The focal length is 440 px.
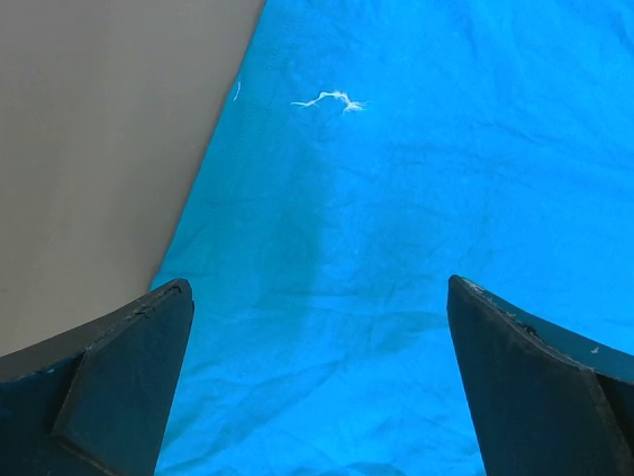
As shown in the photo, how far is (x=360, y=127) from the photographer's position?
0.224m

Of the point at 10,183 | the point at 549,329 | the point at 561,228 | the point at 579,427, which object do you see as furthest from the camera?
the point at 561,228

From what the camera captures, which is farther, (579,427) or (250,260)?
(250,260)

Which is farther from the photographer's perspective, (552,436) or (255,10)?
(255,10)

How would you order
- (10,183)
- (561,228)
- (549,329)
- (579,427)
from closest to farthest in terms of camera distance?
(579,427) < (549,329) < (10,183) < (561,228)

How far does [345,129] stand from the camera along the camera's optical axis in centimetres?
22.2

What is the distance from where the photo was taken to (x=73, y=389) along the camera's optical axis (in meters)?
0.079

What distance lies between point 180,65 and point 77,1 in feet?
0.188

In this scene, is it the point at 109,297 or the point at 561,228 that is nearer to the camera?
the point at 109,297

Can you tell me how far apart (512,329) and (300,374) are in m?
0.128

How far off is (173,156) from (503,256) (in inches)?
6.92

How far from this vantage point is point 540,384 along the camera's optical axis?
0.086m

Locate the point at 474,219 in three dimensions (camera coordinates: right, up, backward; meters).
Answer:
(0.082, 0.009, -0.229)

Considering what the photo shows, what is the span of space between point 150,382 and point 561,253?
21.4cm

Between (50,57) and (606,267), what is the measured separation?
12.12 inches

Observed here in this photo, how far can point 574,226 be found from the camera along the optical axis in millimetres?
237

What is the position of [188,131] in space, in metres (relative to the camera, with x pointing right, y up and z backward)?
(-0.065, 0.054, -0.219)

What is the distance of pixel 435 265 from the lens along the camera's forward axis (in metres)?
0.224

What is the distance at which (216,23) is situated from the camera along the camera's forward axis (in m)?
0.222

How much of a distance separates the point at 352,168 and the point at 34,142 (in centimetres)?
15.4

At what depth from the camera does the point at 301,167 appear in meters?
0.215

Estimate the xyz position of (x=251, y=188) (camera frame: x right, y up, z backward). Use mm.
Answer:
(-32, 24, -212)

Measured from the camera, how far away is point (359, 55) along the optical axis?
22.8 cm
